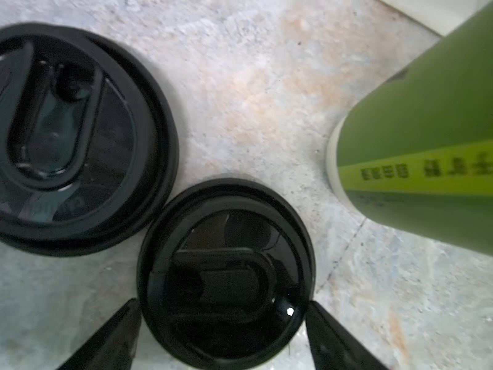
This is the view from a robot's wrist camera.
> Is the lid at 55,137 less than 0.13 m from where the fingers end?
yes
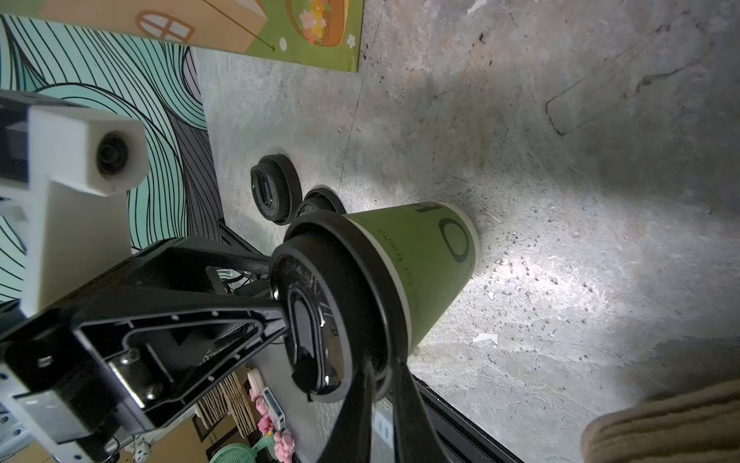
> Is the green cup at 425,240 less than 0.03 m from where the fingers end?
no
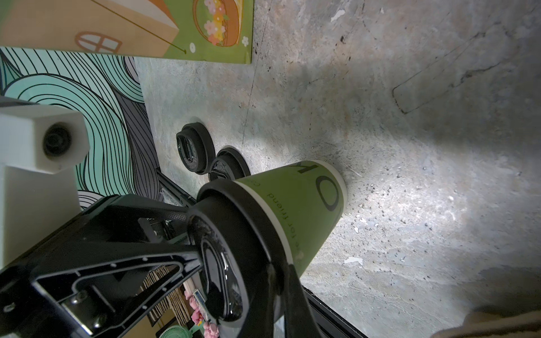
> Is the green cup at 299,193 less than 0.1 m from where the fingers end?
yes
